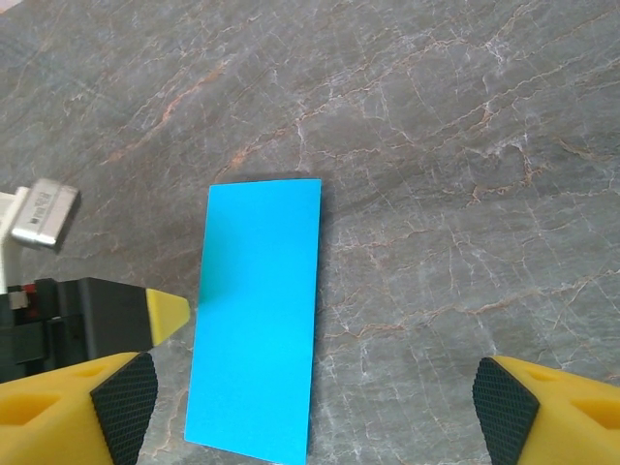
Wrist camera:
In terms of distance to the camera, between the paper near x=257, y=320 and the surface at x=453, y=332 the larger belongs to the paper near x=257, y=320.
As for the surface at x=418, y=42 and the surface at x=535, y=400, the farther away is the surface at x=418, y=42.
Between the surface at x=550, y=132 and the surface at x=106, y=224, the nearer to the camera turns out to be the surface at x=550, y=132.
The surface at x=532, y=109 appears at a camera distance of twenty-three centimetres.
The paper near x=257, y=320 and the surface at x=535, y=400 are twenty-two centimetres apart.
From the lens, the surface at x=357, y=409 is about twenty-four centimetres away.
As the crow flies, the surface at x=357, y=409 to the surface at x=453, y=332 is eight centimetres.
